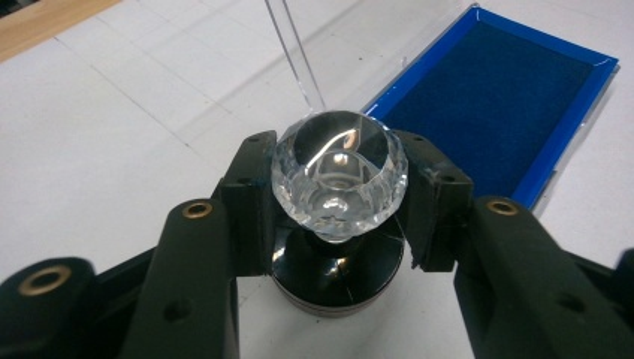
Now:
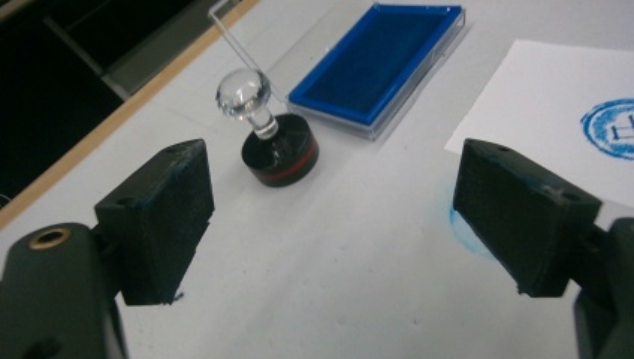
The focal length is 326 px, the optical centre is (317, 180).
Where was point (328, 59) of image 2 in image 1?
[408, 79]
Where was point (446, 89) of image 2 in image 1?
[594, 193]
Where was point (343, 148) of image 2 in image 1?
hidden
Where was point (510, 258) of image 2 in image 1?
on the gripper
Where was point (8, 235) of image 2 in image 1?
out of view
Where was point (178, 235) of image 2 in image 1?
on the gripper
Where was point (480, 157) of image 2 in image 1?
on the gripper
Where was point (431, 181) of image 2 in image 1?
out of view
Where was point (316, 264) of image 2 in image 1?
out of view
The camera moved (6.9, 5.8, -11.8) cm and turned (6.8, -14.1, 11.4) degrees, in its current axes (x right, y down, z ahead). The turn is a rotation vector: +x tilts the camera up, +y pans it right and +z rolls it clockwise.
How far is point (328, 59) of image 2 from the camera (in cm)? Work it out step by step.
Same point in image 1: (408, 79)
Lens distortion: small
Corrected for the turn = (408, 79) rotated by (-6.8, 14.1, -11.4) degrees = (477, 87)
Disparity in x = 477 - 328 = 149 px
Pixels from centre = 477 - 317 = 160 px
Depth = (focal length * move right - pixels from centre * move ahead) / disparity = (326 * 6.9 - 160 * (-11.8)) / 149 = (2249.4 - (-1888)) / 149 = 4137.4 / 149 = 27.8 cm
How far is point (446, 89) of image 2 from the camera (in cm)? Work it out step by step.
Same point in image 1: (594, 193)
Lens distortion: small
Corrected for the turn = (594, 193) rotated by (-6.8, 14.1, -11.4) degrees = (774, 160)
Disparity in x = 774 - 446 = 328 px
Pixels from centre = 774 - 317 = 457 px
Depth = (focal length * move right - pixels from centre * move ahead) / disparity = (326 * 6.9 - 457 * (-11.8)) / 328 = (2249.4 - (-5392.6)) / 328 = 7642 / 328 = 23.3 cm
